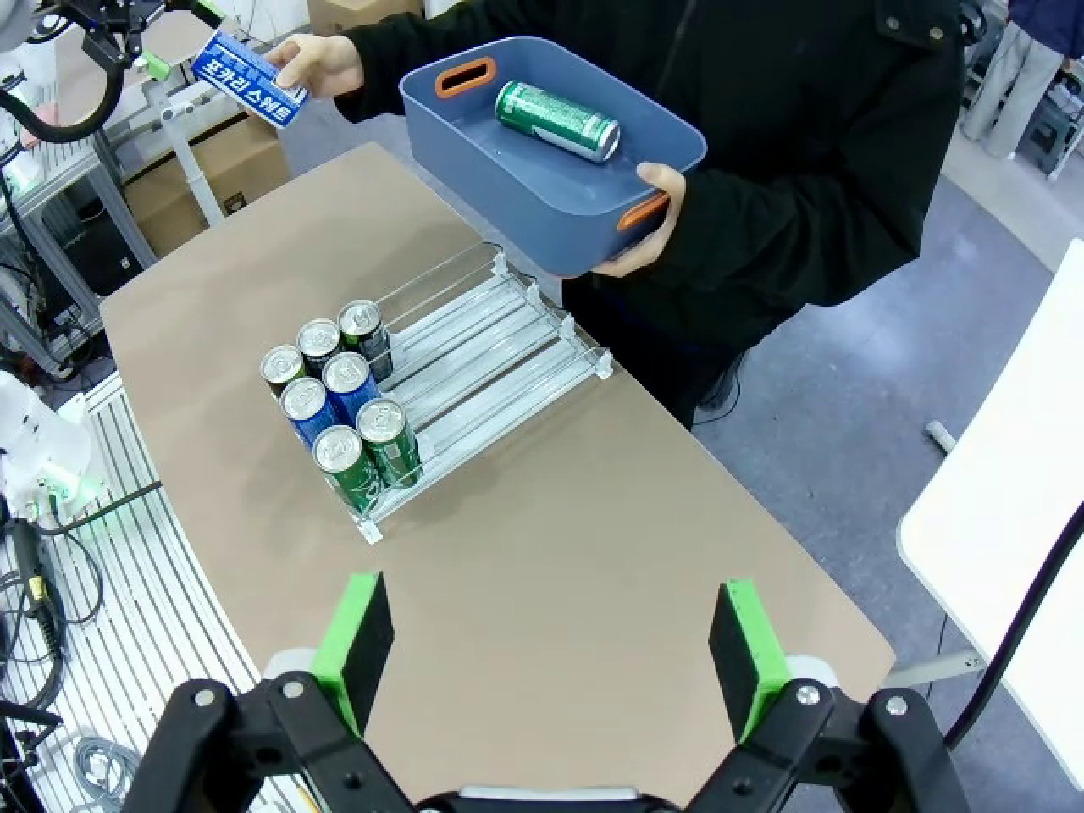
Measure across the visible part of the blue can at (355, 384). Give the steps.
True span ≈ 5.1 cm
Opposite edges: (331, 397), (373, 376)
Span in pixels = sqrt((373 - 331)^2 + (397 - 376)^2) = 47 px
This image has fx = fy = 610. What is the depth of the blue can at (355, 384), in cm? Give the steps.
Distance from the camera = focal length * true span / span in pixels = 610 * 5.1 / 47 = 66.2 cm
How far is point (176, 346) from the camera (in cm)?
81.5
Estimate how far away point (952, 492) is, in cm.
72.9
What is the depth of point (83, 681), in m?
0.689
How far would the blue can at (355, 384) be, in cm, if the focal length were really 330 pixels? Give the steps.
Distance from the camera = focal length * true span / span in pixels = 330 * 5.1 / 47 = 35.8 cm
